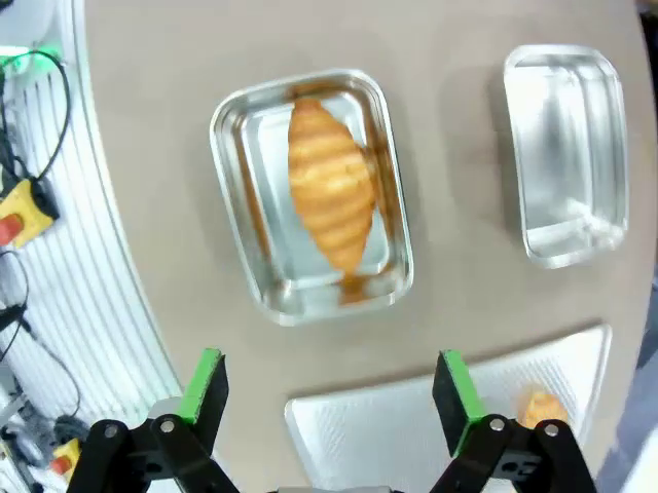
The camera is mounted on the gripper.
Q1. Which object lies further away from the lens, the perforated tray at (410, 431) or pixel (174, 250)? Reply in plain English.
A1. Checking the perforated tray at (410, 431) against pixel (174, 250), the farther from the camera turns out to be the perforated tray at (410, 431).

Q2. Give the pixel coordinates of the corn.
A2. I don't see the corn anywhere in the frame.

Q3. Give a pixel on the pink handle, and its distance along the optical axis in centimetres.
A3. I can't find the pink handle in this picture.

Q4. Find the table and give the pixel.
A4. (154, 123)

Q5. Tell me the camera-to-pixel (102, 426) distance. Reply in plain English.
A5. The depth of pixel (102, 426) is 8.1 cm.

